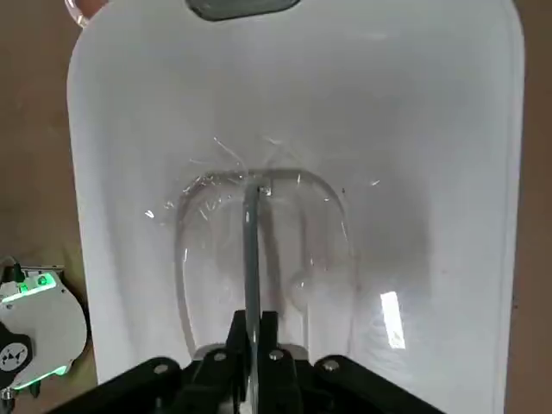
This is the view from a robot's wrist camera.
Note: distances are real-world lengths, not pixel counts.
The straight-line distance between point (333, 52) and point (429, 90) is 4.9 cm.
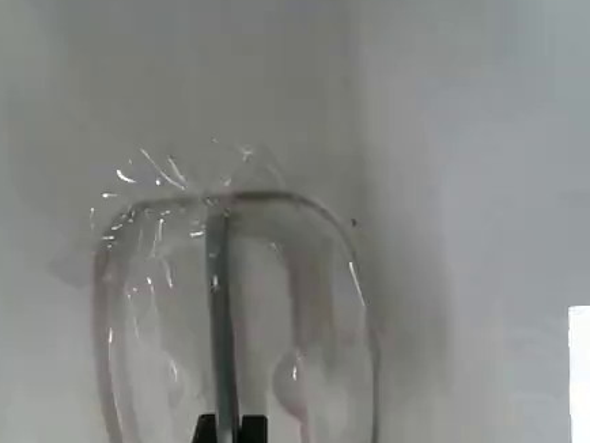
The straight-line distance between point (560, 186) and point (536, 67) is 3.1 cm.
